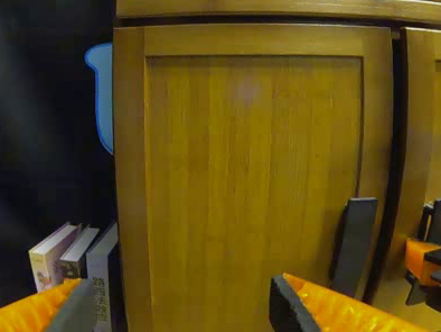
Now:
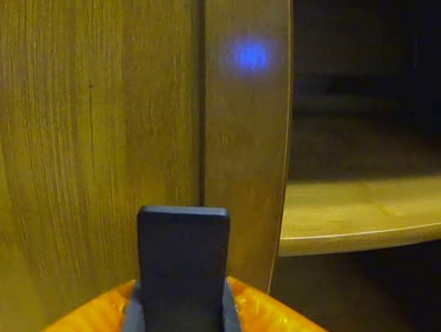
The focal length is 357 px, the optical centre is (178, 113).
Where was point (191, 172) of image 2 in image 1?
[351, 190]
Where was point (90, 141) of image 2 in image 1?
[311, 179]
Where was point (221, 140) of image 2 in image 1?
[364, 177]
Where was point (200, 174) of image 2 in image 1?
[354, 191]
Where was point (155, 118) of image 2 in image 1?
[339, 169]
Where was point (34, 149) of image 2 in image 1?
[284, 184]
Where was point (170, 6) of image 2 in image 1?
[349, 124]
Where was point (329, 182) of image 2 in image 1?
hidden
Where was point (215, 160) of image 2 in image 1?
[361, 185]
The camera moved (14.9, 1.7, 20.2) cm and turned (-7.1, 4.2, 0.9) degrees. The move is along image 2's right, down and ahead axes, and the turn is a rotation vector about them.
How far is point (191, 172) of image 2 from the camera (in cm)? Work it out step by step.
Match in image 1: (351, 190)
Lens distortion: too large to triangulate
Depth by eye ≈ 15.3 cm
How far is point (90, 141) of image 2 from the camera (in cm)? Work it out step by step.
Match in image 1: (311, 179)
Lens distortion: too large to triangulate
Depth by eye ≈ 15.4 cm
